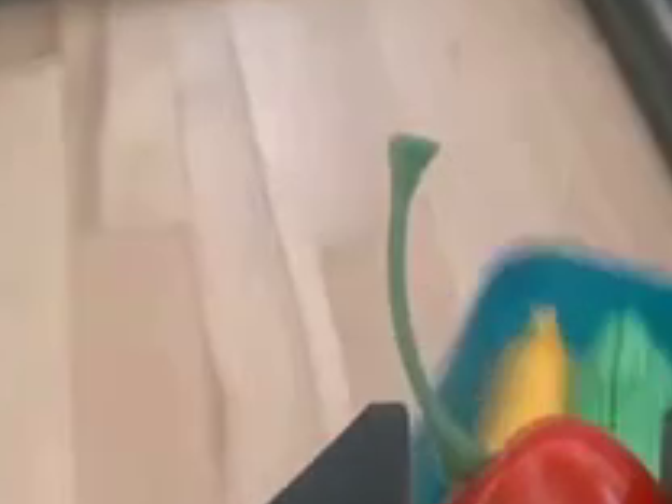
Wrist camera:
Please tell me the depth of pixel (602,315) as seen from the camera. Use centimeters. 31.2
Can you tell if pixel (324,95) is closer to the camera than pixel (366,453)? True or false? false
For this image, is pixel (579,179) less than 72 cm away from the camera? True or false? true
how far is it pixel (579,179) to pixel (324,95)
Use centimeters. 12.1
